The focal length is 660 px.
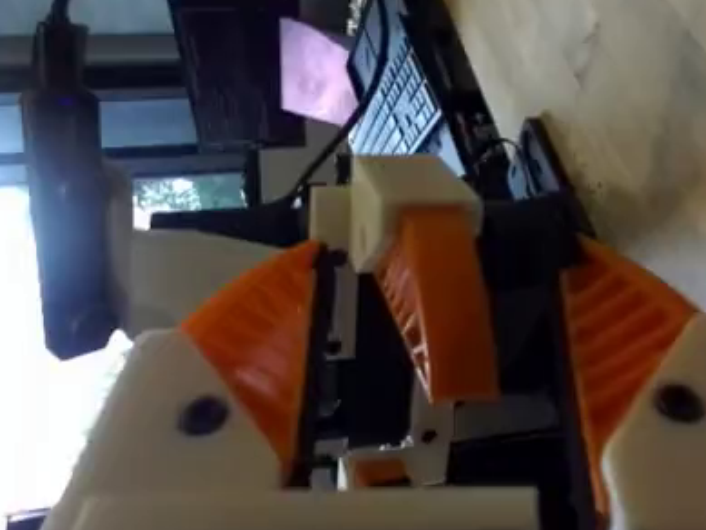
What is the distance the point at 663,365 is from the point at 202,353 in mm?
92

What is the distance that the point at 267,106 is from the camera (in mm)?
2442

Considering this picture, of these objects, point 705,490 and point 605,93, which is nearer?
point 705,490

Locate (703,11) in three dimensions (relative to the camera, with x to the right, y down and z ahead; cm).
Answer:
(17.9, -13.0, 31.8)

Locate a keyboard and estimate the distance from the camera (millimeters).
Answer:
(405, 93), 852 millimeters

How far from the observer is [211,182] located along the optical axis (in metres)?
3.672

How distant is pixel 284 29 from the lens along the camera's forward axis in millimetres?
2347

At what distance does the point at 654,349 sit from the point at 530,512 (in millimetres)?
53

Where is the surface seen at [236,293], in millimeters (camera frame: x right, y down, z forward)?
(-27, 7, 162)

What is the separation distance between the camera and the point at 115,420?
0.127m

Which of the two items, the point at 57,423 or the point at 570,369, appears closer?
the point at 570,369

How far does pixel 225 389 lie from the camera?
0.433ft

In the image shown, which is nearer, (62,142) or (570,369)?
(570,369)

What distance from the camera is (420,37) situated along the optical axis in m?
0.791

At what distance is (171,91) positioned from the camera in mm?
3527

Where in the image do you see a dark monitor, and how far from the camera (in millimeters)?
(242, 68), 2391 millimeters

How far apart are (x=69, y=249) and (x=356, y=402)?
0.142 meters

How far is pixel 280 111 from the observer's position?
2.457 m

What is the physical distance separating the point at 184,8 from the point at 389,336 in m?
2.346
